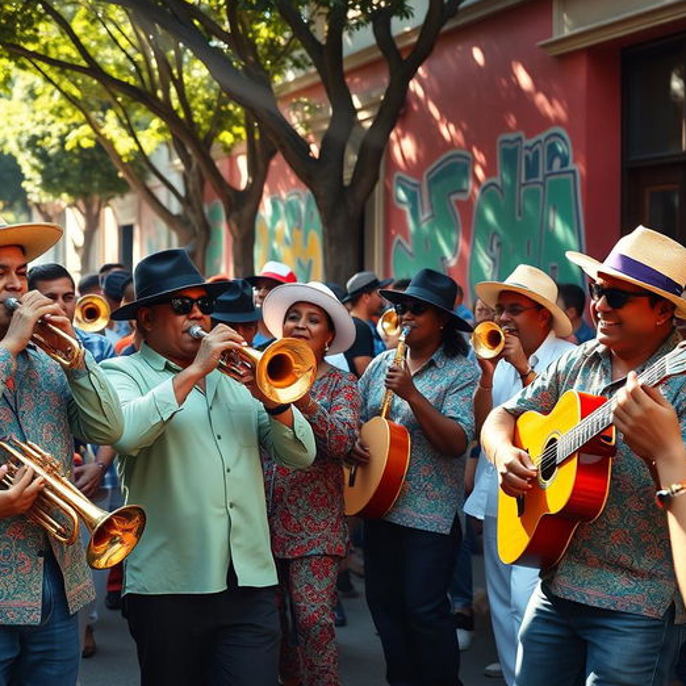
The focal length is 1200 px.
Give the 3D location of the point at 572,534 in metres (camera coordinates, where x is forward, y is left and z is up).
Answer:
(3.94, -0.75, -0.62)

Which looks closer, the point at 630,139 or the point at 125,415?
the point at 125,415

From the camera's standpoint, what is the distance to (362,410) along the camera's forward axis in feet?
20.3

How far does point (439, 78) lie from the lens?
14803 millimetres

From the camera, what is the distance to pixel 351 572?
9469 mm

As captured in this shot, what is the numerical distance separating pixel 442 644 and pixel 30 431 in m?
2.66

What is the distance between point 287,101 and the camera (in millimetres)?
19259

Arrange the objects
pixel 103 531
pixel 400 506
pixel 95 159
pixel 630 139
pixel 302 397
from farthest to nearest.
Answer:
pixel 95 159, pixel 630 139, pixel 400 506, pixel 302 397, pixel 103 531

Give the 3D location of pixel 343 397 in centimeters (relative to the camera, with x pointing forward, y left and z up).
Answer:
(569, 0, -26)

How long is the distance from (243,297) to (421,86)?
9.51 m

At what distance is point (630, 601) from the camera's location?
12.6ft

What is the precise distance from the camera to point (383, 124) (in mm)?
12023

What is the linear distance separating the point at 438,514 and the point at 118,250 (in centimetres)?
2753

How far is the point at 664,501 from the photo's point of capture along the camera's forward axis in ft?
9.37

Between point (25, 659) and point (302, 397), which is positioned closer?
point (25, 659)

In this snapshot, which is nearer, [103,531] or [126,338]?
[103,531]

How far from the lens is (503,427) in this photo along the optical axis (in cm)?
448

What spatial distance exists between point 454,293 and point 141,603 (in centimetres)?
244

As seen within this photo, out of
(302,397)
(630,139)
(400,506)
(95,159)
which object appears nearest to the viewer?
(302,397)

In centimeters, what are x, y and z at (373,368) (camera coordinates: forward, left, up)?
(627, -16, -13)

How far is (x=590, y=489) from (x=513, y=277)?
2445 mm

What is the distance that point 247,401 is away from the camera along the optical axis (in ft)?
15.3

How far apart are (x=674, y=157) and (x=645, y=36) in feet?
3.86
